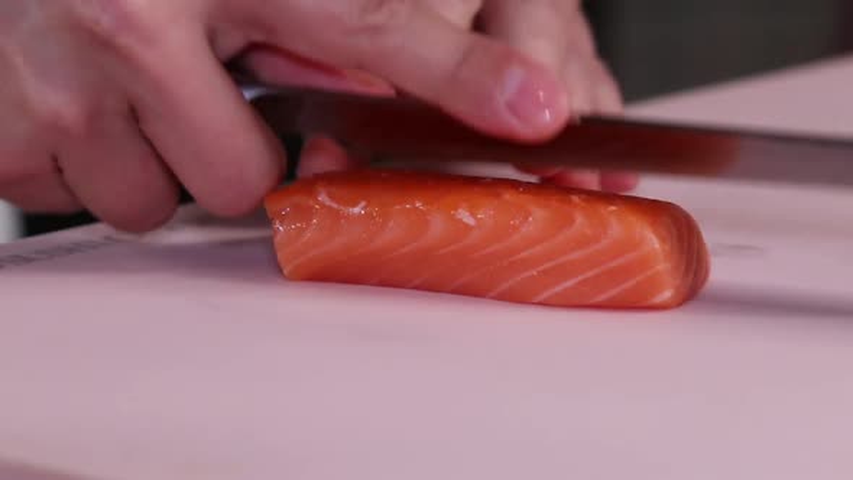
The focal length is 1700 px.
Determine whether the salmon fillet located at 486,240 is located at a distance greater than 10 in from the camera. yes
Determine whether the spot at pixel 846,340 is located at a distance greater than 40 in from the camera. no
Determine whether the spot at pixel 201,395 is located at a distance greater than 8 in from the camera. yes
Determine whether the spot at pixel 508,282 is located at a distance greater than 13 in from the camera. yes
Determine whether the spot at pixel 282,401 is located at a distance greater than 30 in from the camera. no
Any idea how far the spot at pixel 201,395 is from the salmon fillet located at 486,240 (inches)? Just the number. 4.0
